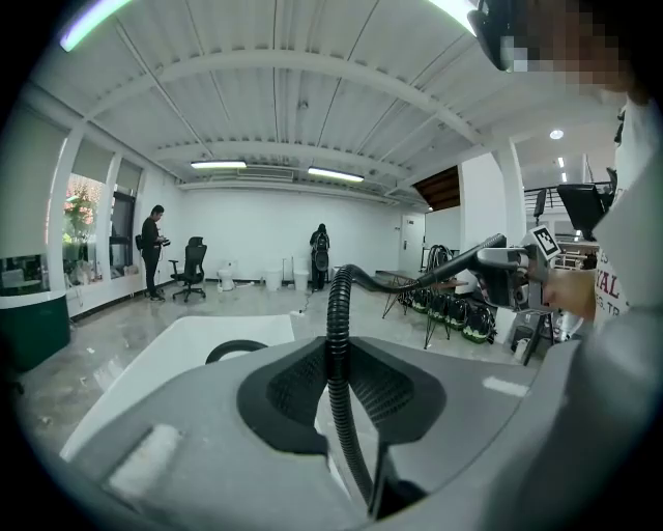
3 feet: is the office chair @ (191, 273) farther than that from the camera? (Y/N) Y
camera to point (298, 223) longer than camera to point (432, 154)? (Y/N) Y
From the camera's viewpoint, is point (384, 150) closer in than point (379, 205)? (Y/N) Y
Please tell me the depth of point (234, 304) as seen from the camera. 8.0 feet
